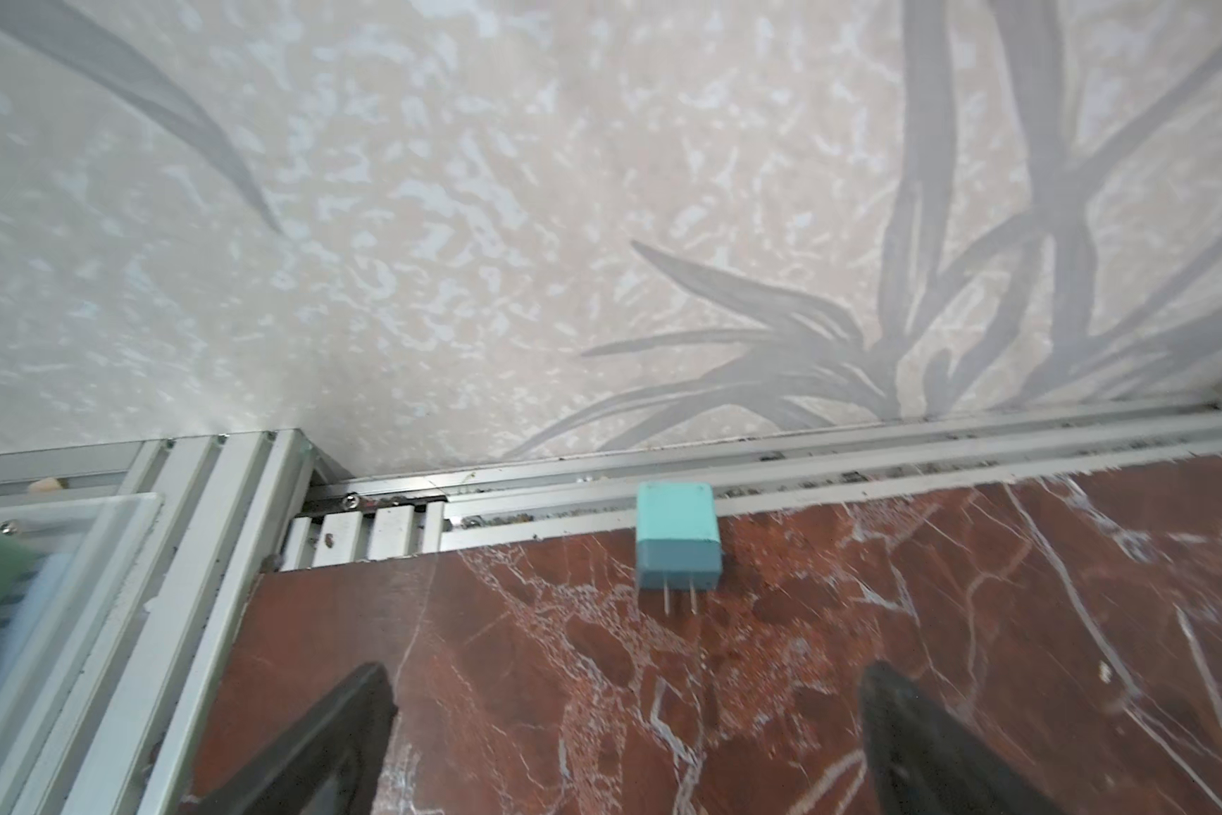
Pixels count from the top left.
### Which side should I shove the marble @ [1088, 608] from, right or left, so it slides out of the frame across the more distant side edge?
Right

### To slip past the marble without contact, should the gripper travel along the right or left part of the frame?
Left

